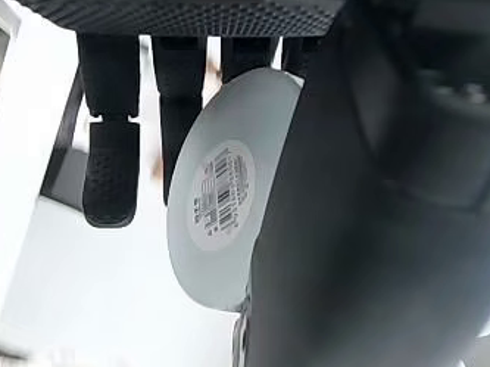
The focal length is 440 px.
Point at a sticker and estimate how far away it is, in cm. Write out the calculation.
Location: (224, 182)
Opposite edges: (206, 250), (236, 142)
Apparent size = √((236 - 206)² + (250 - 142)²) = 112 px
Actual size ≈ 2.8 cm
Depth = focal length · actual size / apparent size = 440 · 2.8 / 112 = 11.0 cm
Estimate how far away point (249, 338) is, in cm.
7.5
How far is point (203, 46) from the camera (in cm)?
13.5
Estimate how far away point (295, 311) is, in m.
0.061
